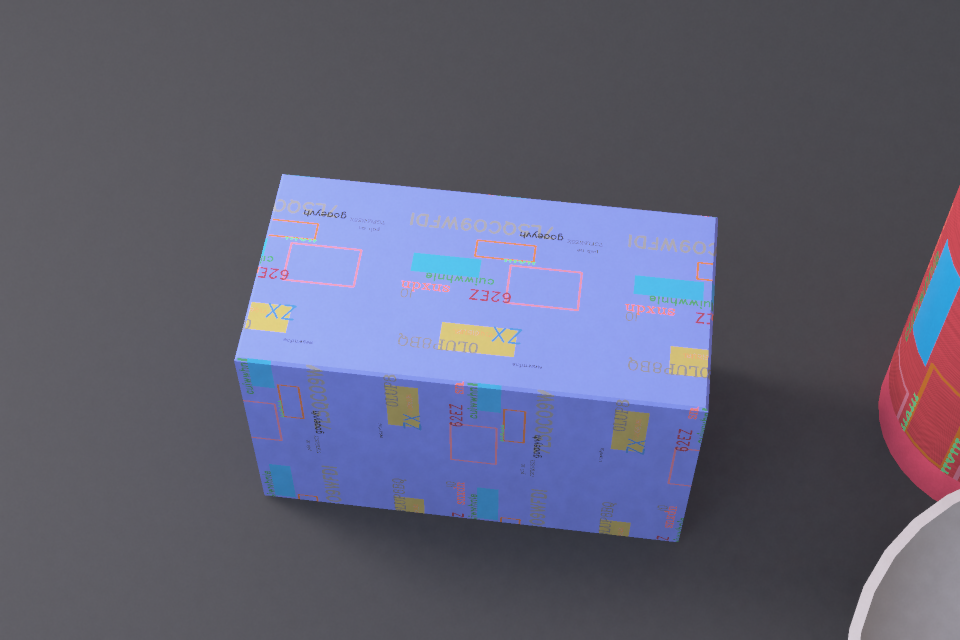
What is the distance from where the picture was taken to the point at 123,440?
475mm

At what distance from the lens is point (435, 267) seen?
421 millimetres

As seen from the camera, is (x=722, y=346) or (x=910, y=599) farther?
(x=722, y=346)

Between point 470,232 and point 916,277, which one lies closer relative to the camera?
point 470,232

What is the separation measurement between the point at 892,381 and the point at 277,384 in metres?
0.181

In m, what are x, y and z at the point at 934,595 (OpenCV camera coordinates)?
(0.122, 0.074, 0.426)

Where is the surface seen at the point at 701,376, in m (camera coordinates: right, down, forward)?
(0.056, 0.014, 0.402)

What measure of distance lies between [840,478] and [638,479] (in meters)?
0.075

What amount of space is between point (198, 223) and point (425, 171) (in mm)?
78

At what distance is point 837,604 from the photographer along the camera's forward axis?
44.5 centimetres

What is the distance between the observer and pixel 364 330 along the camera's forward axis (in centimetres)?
40.9

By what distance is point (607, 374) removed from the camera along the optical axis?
402 mm

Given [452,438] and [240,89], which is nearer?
[452,438]

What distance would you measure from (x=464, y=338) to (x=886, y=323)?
0.528 ft

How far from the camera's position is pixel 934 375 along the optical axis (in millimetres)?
432

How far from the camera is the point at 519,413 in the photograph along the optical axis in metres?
0.408

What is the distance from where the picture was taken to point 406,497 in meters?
0.453
